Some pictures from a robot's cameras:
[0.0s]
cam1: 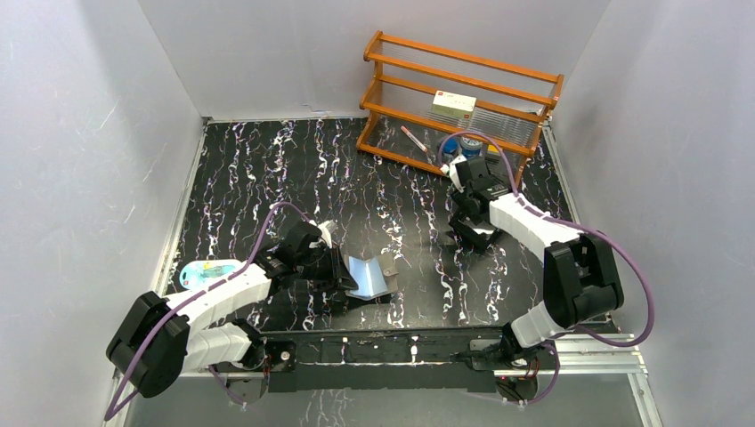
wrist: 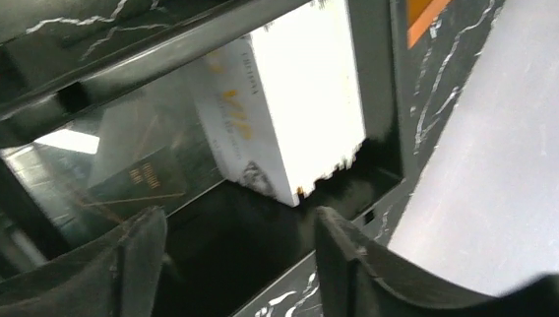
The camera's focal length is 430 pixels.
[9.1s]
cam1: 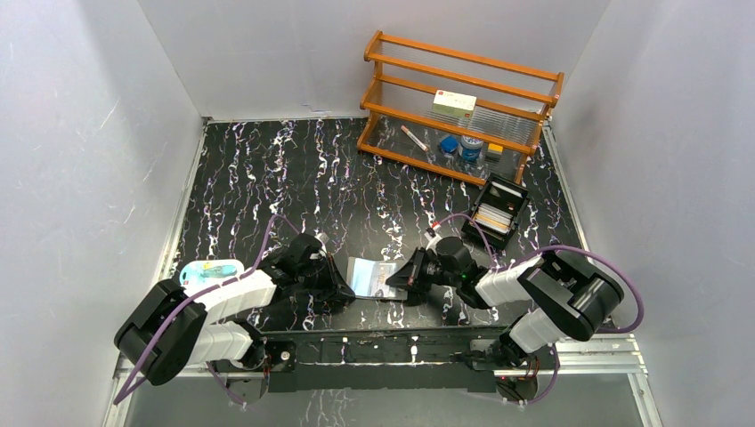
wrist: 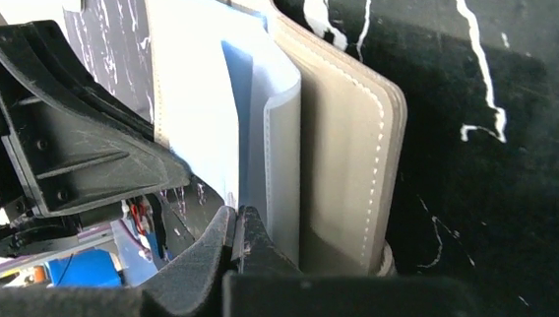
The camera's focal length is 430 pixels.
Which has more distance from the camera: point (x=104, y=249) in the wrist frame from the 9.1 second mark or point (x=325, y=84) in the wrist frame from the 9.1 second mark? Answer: point (x=104, y=249) in the wrist frame from the 9.1 second mark
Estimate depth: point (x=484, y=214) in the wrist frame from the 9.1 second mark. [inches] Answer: 3.8 inches
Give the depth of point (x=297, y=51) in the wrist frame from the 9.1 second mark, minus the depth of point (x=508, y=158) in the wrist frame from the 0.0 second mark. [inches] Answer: -9.5 inches
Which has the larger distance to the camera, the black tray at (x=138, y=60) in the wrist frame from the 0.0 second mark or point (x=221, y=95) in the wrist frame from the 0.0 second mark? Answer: point (x=221, y=95) in the wrist frame from the 0.0 second mark
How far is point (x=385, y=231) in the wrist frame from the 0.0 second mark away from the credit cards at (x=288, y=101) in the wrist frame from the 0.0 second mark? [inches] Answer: 9.2 inches
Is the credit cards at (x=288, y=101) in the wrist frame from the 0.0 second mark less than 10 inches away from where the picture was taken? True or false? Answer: true
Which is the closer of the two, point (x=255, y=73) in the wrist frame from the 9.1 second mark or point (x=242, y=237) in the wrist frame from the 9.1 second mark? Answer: point (x=242, y=237) in the wrist frame from the 9.1 second mark
